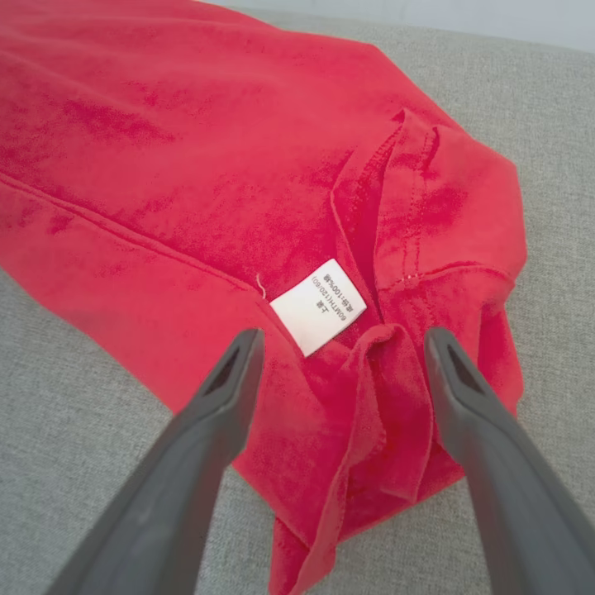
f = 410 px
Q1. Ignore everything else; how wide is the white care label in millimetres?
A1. 30 millimeters

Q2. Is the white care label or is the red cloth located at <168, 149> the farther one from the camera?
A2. the red cloth

